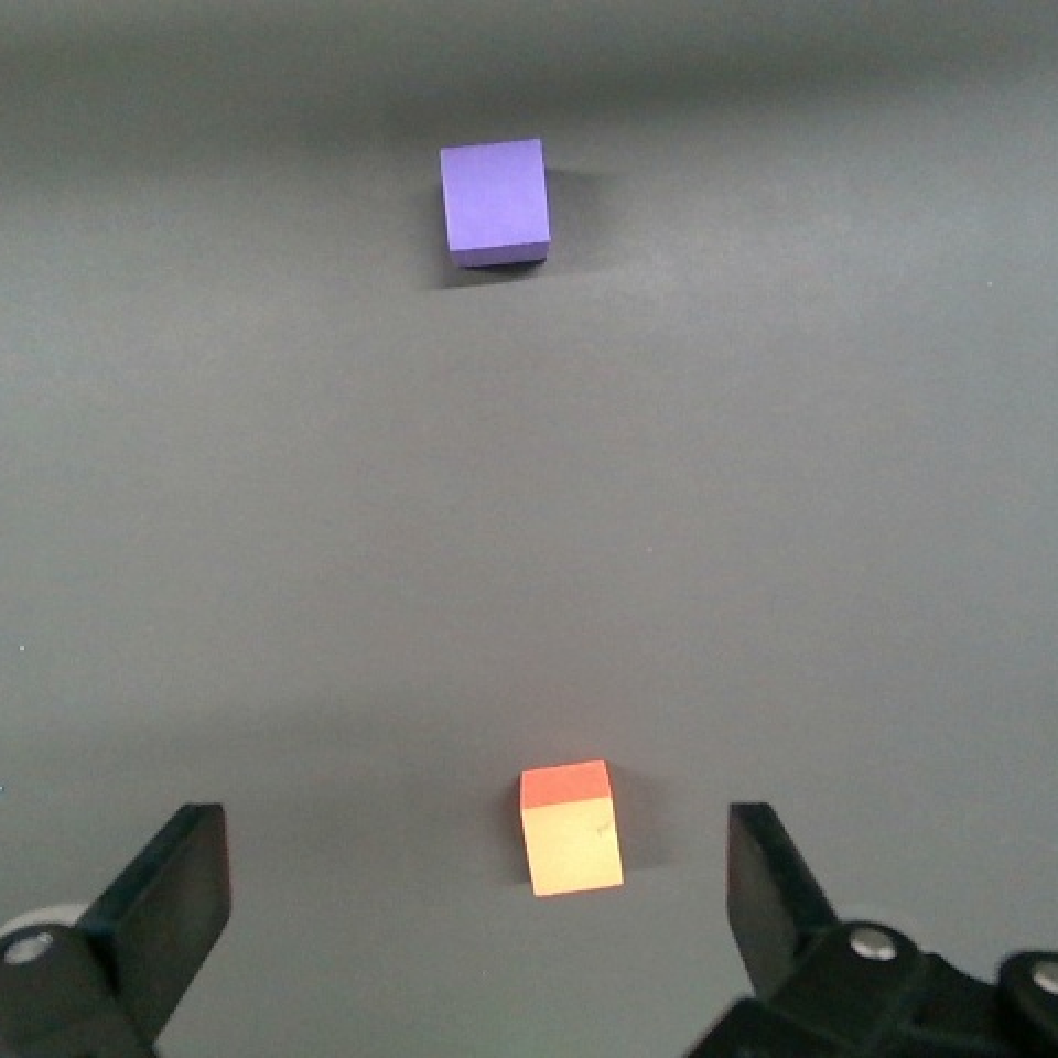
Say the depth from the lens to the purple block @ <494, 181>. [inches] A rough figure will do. 20
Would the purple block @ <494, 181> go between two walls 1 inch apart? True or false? false
